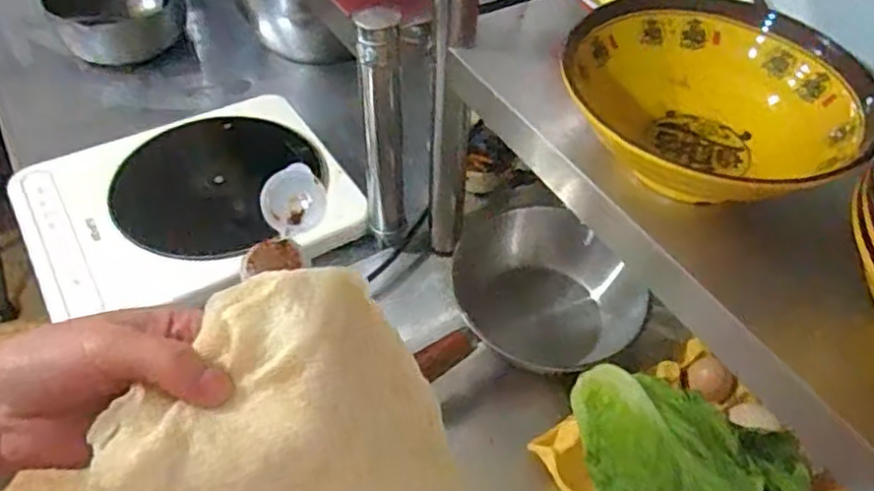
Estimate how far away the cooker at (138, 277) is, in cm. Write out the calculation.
Endpoints: (29, 262), (342, 166)
Real size ≈ 35.2 cm
Apparent size = √((342 - 29)² + (262 - 166)²) = 327 px
Focal length ≈ 690 px
Depth = focal length · real size / apparent size = 690 · 35.2 / 327 = 74.3 cm
